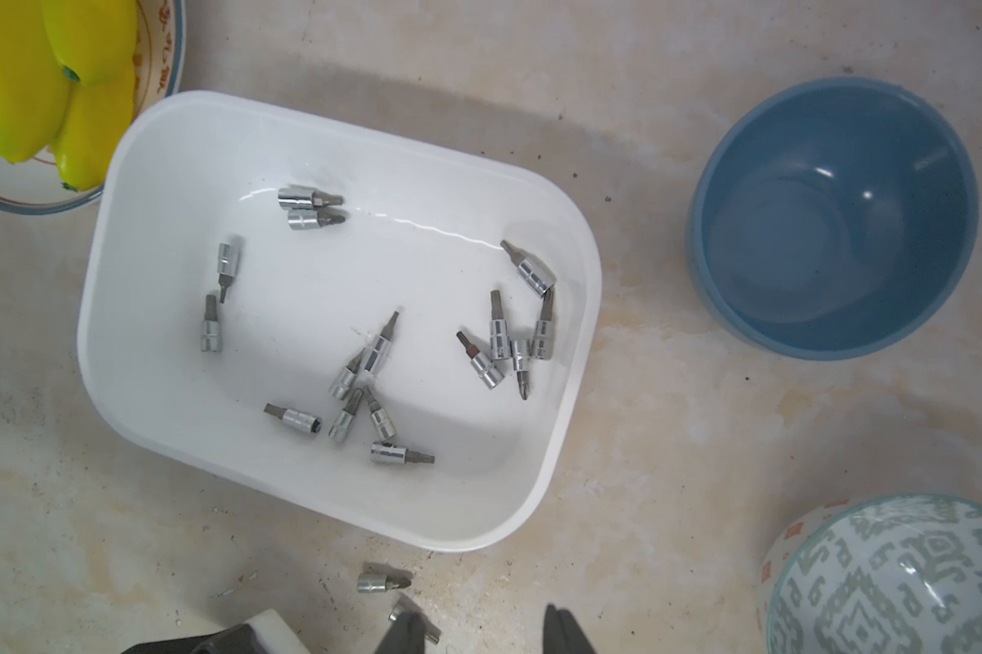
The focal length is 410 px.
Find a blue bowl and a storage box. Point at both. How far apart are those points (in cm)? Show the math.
Blue bowl: at (930, 189), depth: about 18.5 cm
Storage box: at (300, 295), depth: about 25.8 cm
Offset across the image: about 32.1 cm
Depth offset = 25.8 - 18.5 = 7.3 cm
Total distance = sqrt(offset across the image^2 + depth offset^2) = sqrt(32.1^2 + 7.3^2) = 32.9 cm
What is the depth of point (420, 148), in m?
0.184
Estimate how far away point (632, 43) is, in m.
0.230
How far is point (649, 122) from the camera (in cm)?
23.0
